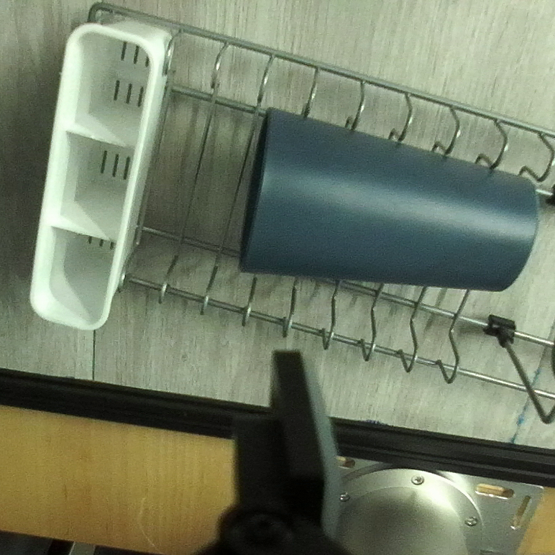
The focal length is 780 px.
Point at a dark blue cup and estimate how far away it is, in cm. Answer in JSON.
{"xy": [379, 211], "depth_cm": 39.8}
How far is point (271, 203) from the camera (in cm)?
38.8
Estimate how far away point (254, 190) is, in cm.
39.8
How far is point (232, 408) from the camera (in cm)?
56.3
